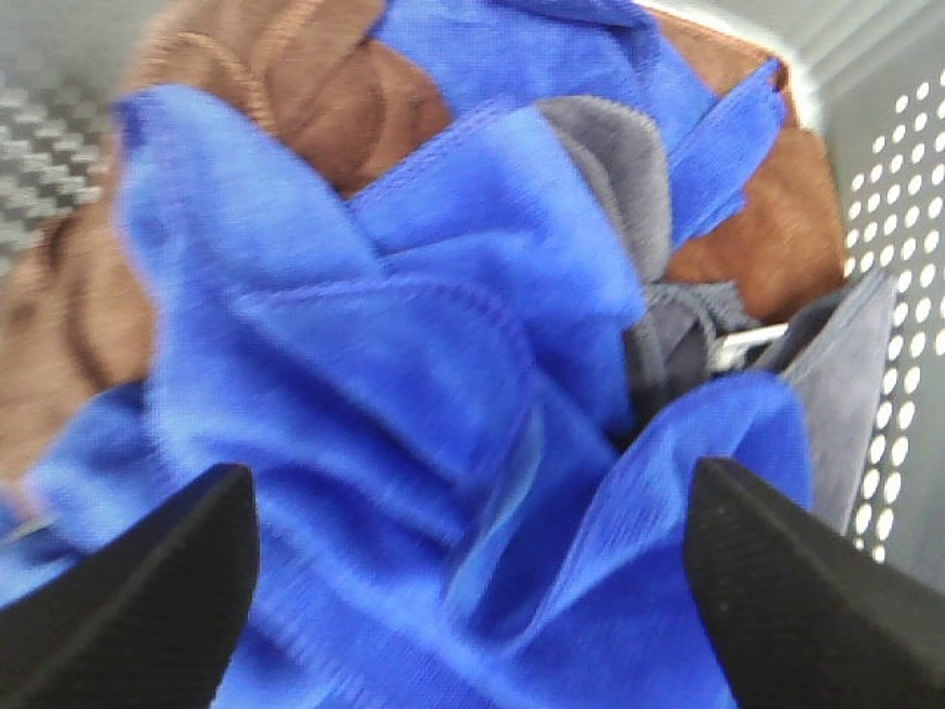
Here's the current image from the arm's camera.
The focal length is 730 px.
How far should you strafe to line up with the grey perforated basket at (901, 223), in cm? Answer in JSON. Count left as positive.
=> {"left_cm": -13.5}
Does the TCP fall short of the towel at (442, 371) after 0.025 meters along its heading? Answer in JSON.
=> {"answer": true}
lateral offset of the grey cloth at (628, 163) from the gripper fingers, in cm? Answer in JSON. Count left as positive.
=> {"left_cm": -5.5}
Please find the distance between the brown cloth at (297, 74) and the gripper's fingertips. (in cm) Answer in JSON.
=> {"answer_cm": 16.6}
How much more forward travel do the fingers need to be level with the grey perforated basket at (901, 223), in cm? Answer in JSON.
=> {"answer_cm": 12.0}
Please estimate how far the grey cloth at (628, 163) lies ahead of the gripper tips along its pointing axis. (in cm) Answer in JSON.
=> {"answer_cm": 14.4}
